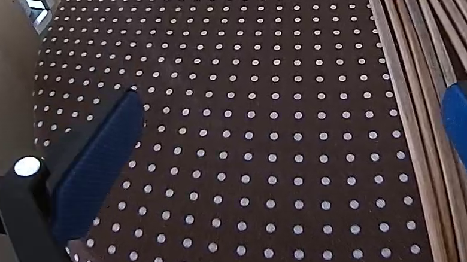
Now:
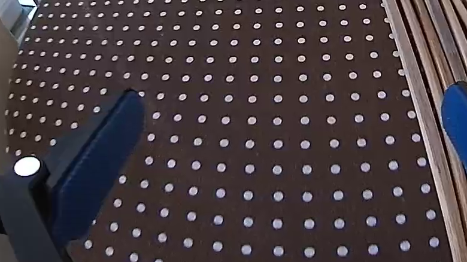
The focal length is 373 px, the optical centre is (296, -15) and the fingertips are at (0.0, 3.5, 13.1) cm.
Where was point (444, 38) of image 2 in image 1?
[419, 27]
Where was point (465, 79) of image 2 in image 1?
[438, 69]
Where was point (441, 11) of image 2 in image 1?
[416, 2]
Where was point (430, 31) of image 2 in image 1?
[406, 21]
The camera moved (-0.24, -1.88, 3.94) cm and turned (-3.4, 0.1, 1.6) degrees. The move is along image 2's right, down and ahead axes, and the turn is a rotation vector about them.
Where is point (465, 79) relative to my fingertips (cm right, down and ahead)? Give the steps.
Match in image 1: (438, 69)
Lens distortion: too large to triangulate
Estimated depth ~ 15.0 cm
Right of the camera ~ 7.5 cm
Down from the camera ~ 4.2 cm
Offset = (right, down, depth) - fingertips = (7.5, 4.2, 15.0) - (0.0, 3.5, 13.1) = (7.5, 0.7, 1.9) cm
Is that point where the fingertips would close? no
